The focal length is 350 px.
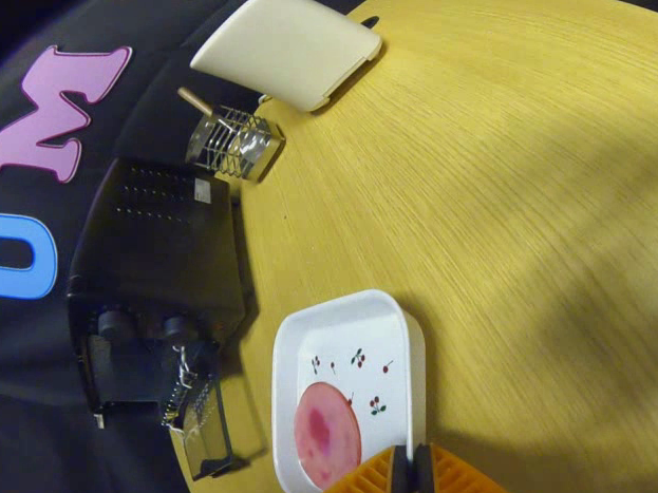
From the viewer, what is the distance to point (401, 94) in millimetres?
266

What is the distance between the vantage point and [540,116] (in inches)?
6.30

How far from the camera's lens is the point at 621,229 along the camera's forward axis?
4.39 inches

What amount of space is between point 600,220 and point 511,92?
4.62 inches

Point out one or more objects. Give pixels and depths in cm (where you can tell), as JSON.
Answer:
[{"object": "black toaster oven", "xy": [160, 264], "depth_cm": 31.3}, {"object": "white tray", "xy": [398, 321]}]

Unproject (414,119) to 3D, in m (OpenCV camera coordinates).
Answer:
(0.057, -0.113, 0.242)

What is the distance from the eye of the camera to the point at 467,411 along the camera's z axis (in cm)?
14.5

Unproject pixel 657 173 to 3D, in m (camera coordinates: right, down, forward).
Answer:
(0.141, -0.050, 0.101)

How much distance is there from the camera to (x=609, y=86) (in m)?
0.127

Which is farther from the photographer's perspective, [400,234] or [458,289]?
[400,234]

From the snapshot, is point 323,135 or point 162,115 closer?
point 323,135

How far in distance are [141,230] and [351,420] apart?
11.55 inches

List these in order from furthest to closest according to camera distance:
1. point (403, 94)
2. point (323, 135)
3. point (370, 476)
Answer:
1. point (323, 135)
2. point (403, 94)
3. point (370, 476)

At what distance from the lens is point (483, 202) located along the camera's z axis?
0.576 feet

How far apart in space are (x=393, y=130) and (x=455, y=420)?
0.237 meters

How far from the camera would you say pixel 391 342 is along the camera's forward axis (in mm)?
180

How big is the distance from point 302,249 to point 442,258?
0.150 meters

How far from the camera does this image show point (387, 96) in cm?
28.2
